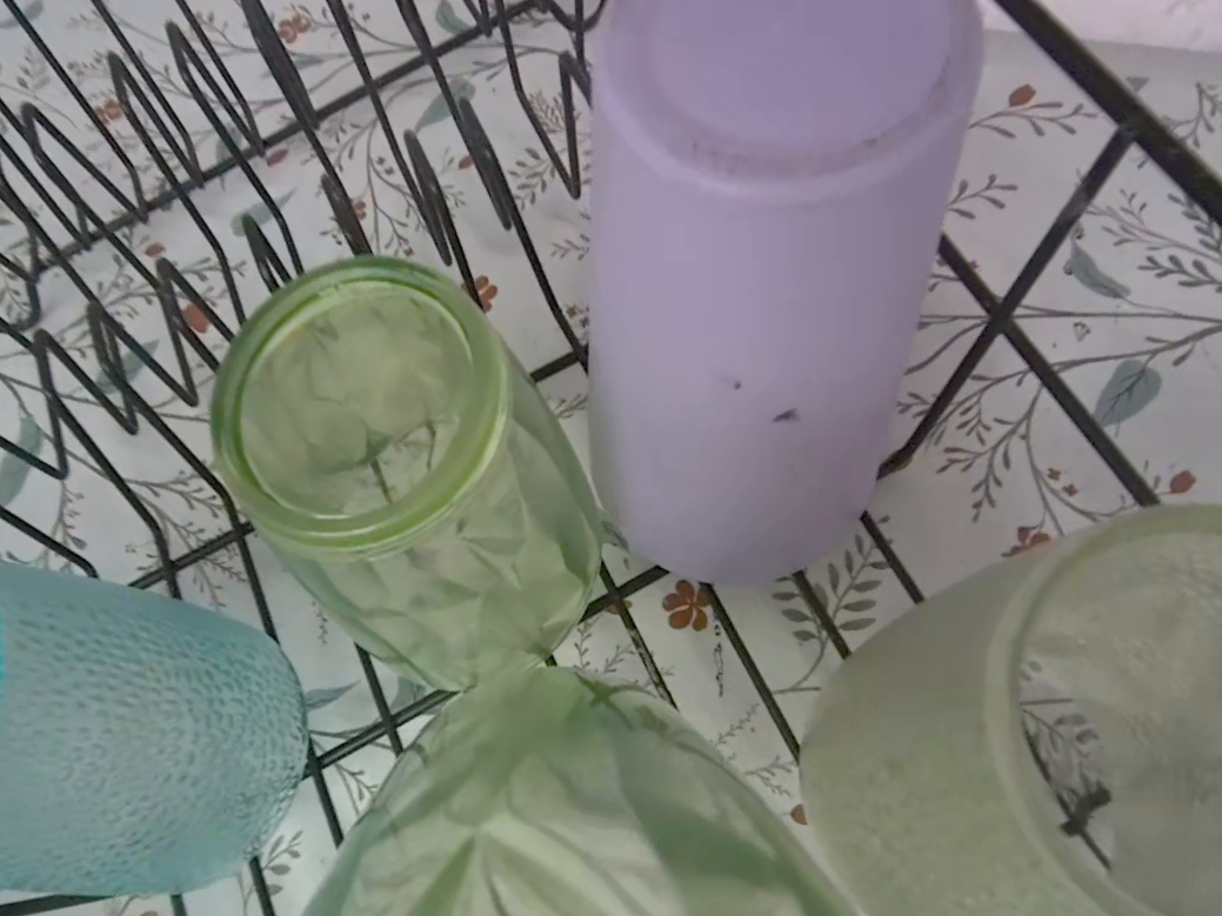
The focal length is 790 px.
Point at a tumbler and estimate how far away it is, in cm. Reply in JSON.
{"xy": [787, 73], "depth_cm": 11.9}
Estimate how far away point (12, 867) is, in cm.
16.3
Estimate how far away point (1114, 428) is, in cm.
25.7
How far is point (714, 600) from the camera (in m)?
0.253
